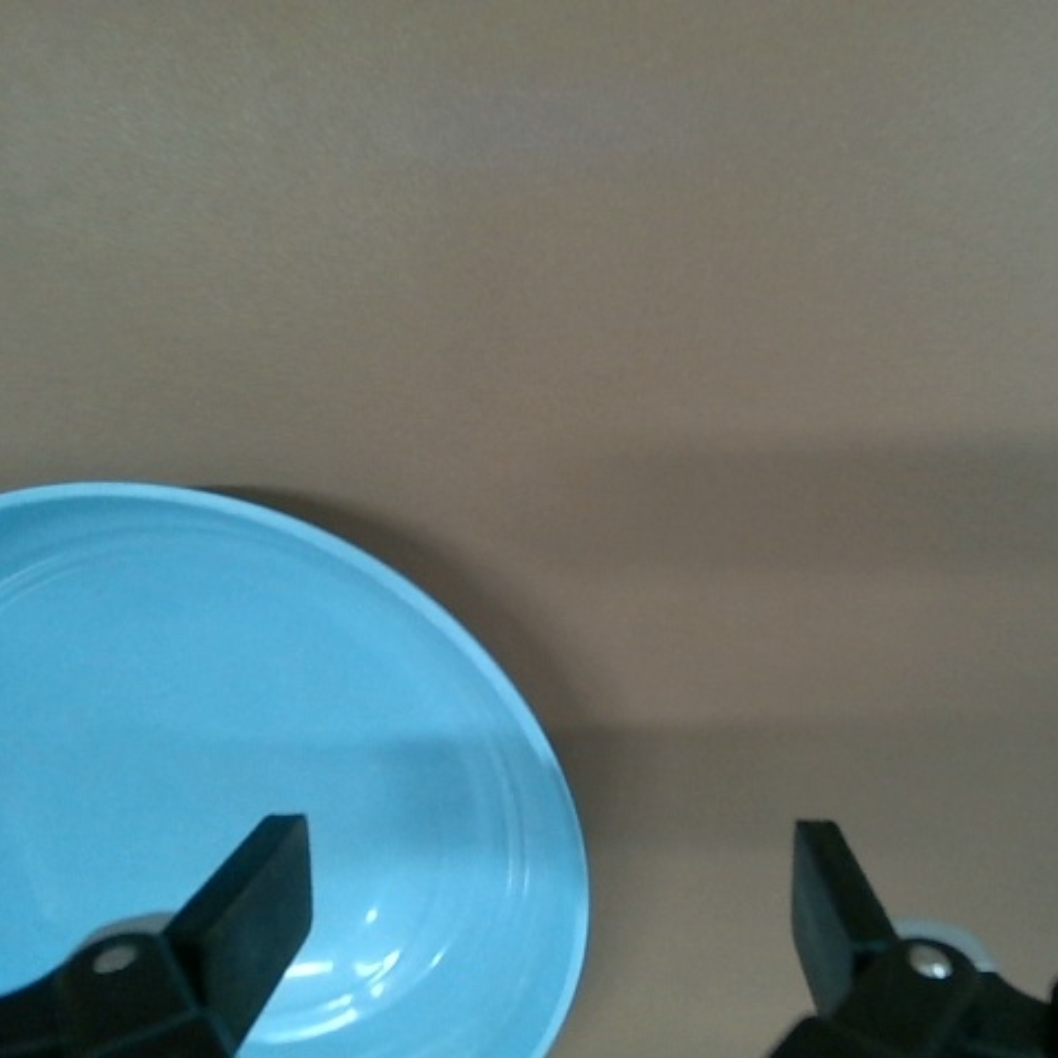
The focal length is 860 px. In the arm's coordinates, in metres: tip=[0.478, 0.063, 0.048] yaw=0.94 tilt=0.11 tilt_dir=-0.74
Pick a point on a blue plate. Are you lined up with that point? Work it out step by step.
Blue plate: at (148, 666)
Spot straight below the gripper: (574, 719)
Offset right in the picture ≈ -0.106 m
Offset up in the picture ≈ 0.017 m
Picture right, in the arm's axes = (cos(yaw), sin(yaw)) = (cos(0.94), sin(0.94)) = (0.590, 0.808)
Picture up, in the arm's axes = (-sin(yaw), cos(yaw)) = (-0.808, 0.590)
Move = offset right × picture right + offset up × picture up = -0.106 × (0.590, 0.808) + 0.017 × (-0.808, 0.590) = (-0.076, -0.076) m
Target = tip + move = (0.478, 0.063) + (-0.076, -0.076) = (0.402, -0.013) m
Distance to move = √((-0.076)² + (-0.076)²) = 0.107 m
Lined up (within 0.02 m)? 0.107 ≥ 0.02, so no
